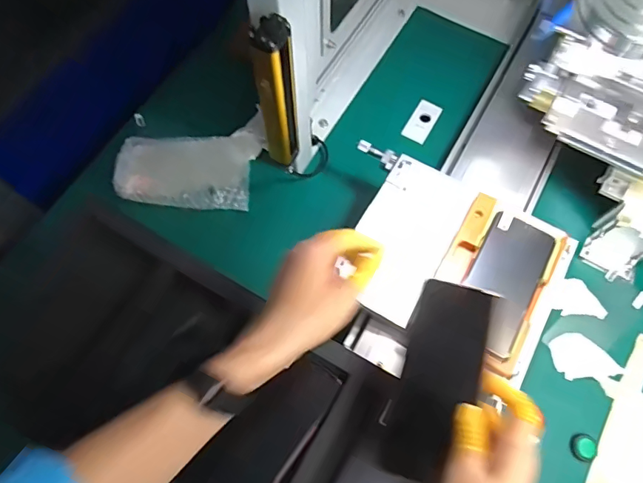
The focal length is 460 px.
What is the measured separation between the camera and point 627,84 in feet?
1.407

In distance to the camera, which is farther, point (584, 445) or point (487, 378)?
point (584, 445)

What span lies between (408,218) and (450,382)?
0.229 metres

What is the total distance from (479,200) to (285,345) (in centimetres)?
32.0

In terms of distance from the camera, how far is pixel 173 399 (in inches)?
12.28

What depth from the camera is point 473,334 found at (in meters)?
0.380

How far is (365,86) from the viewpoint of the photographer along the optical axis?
29.56 inches

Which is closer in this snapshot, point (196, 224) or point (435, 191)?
point (435, 191)

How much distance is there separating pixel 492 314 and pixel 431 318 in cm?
5.0

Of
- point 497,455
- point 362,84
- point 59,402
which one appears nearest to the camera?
point 497,455

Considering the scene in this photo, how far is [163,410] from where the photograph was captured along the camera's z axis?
0.311 m

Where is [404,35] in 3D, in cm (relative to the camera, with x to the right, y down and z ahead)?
(14.1, -34.8, 77.3)

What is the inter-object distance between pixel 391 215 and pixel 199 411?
0.323m

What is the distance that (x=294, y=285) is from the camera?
1.119 feet

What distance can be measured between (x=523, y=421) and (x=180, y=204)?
50.5 centimetres

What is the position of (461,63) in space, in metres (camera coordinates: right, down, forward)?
(0.244, -0.310, 0.789)

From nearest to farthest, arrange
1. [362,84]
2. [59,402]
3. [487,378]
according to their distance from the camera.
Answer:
1. [487,378]
2. [59,402]
3. [362,84]

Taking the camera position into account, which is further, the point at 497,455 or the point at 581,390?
the point at 581,390

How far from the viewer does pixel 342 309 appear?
0.347m

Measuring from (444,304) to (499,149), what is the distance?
0.308 metres

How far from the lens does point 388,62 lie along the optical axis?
30.12 inches

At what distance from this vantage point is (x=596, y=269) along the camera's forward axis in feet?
2.051

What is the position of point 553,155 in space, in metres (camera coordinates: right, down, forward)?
(0.318, -0.118, 0.614)
